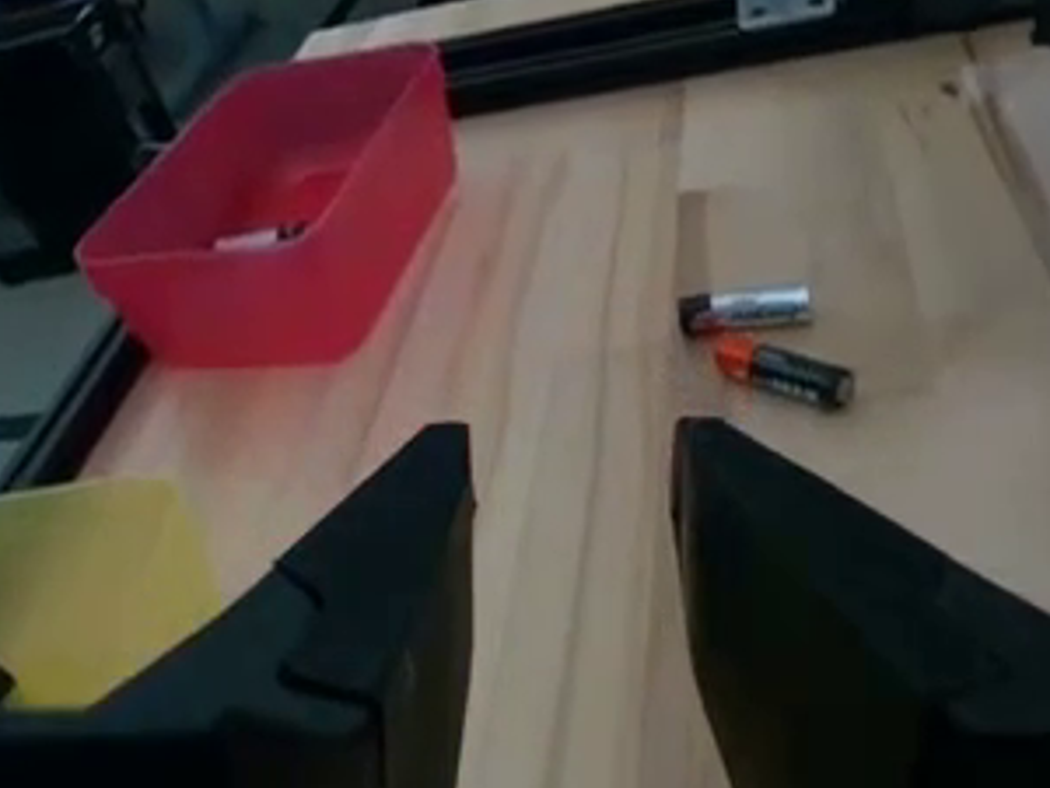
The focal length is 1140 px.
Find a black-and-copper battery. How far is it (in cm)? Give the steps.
Pixel: (757, 362)
Opposite edges: (715, 350), (851, 395)
Size in the image = √((851 − 715)² + (395 − 350)²) = 143 px
Actual size ≈ 5.1 cm
Depth = focal length × actual size ÷ size in the image = 1140 × 5.1 ÷ 143 = 40.7 cm
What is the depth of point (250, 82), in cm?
61.6
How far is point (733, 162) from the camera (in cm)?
53.0
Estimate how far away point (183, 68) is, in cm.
326.4
